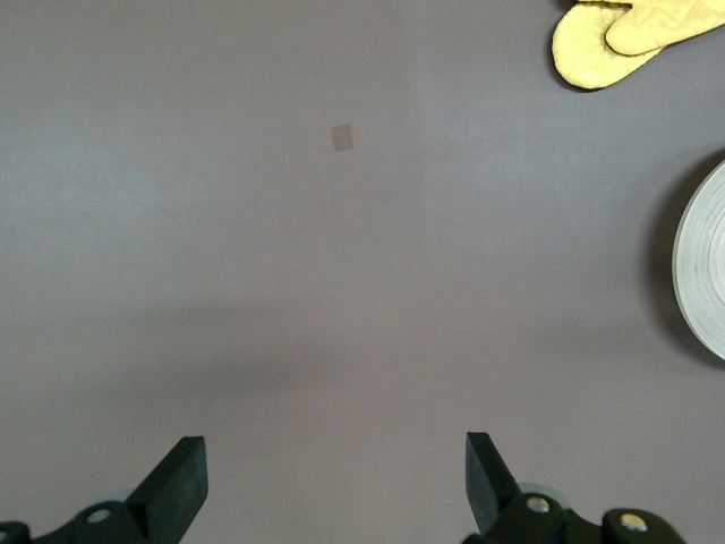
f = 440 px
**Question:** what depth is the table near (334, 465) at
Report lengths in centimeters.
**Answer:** 60 cm.

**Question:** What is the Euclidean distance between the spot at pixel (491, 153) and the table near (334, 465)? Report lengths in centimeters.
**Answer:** 46 cm.

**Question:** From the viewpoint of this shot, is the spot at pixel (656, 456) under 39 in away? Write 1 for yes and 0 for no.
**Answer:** 1

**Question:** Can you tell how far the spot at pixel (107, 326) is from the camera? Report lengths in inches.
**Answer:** 23 in.

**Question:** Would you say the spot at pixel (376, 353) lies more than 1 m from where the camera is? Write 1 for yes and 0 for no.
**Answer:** 0

